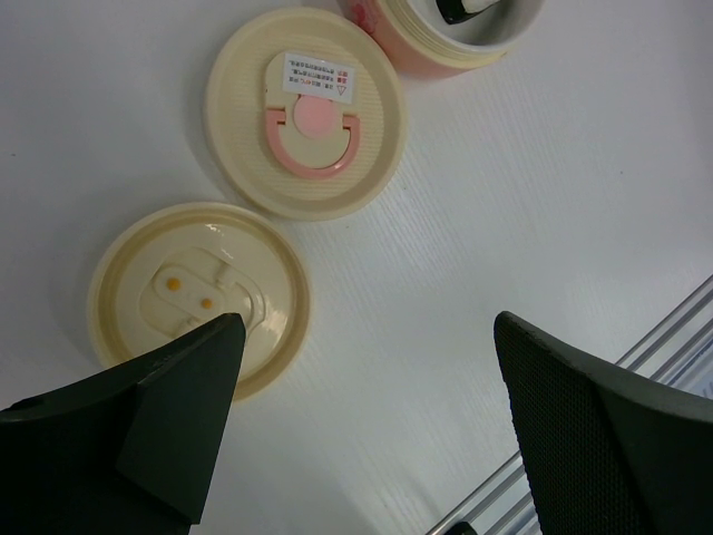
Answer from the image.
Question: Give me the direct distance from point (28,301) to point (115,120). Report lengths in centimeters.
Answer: 10.1 cm

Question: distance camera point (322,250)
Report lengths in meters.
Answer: 0.273 m

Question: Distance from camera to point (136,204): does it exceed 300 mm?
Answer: No

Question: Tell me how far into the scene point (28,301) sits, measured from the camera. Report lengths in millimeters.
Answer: 217 mm

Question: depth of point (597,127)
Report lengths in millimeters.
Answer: 345 mm

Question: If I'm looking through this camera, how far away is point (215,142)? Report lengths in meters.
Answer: 0.224 m

